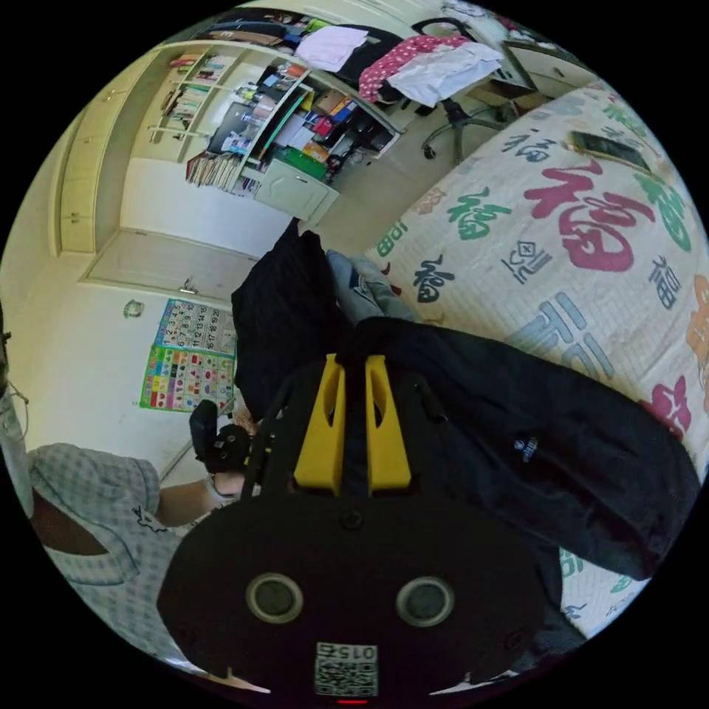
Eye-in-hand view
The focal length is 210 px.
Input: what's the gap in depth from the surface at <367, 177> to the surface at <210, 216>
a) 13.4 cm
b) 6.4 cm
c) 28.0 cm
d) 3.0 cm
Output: c)
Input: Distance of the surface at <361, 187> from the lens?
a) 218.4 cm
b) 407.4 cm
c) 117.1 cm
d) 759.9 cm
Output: c)
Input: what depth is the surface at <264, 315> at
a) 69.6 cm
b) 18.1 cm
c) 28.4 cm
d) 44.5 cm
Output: c)
